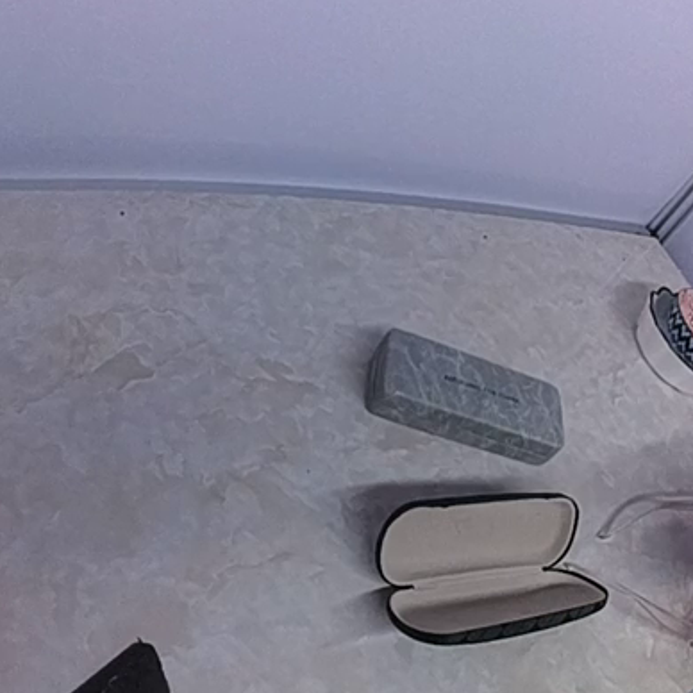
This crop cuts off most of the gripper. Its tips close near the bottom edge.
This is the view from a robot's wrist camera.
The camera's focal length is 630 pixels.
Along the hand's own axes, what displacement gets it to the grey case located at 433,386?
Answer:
Right by 0.1 in / down by 5.2 in / forward by 14.0 in
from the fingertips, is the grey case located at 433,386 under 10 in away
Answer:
No
